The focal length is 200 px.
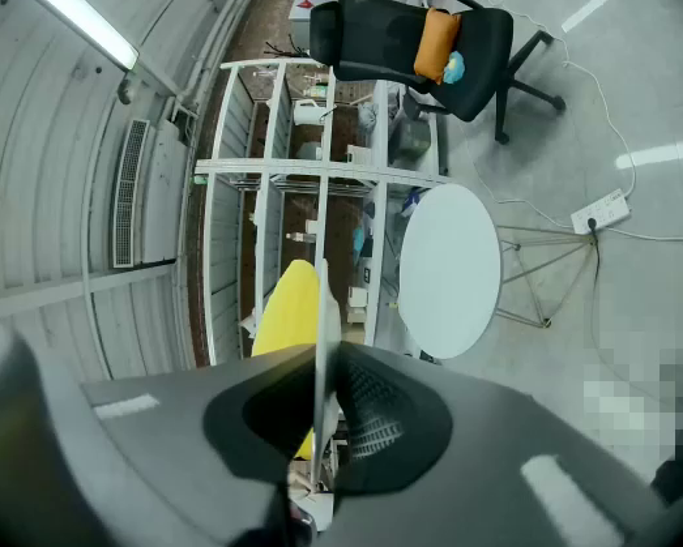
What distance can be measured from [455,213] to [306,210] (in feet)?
5.277

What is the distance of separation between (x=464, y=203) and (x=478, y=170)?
3.214 feet

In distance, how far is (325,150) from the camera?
1189 mm

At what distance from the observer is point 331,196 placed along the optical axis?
1.821 m

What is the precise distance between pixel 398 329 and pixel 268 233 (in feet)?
4.835

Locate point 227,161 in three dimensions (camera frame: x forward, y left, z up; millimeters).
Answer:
(1136, 808, 778)

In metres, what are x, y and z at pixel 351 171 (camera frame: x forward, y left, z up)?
(1.231, -0.075, 0.690)

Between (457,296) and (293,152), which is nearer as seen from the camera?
(457,296)

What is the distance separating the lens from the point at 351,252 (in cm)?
195.7

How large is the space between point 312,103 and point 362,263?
54.47 inches

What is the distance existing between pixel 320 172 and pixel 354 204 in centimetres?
69.6

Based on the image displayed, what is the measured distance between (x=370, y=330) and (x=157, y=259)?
1.984 meters

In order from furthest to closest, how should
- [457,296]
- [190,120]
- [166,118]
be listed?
1. [190,120]
2. [166,118]
3. [457,296]

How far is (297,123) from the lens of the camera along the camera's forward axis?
4.171 feet

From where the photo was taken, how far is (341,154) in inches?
69.56

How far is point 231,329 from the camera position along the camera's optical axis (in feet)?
5.926

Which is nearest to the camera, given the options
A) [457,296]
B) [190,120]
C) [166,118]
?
[457,296]

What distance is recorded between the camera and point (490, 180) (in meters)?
0.935

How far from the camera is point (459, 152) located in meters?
1.175

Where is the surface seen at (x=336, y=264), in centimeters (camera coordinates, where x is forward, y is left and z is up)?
(196.5, 5.2, 9.0)

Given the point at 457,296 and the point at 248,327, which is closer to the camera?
the point at 457,296

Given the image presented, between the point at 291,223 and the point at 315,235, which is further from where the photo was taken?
the point at 291,223

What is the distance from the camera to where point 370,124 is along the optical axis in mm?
1310
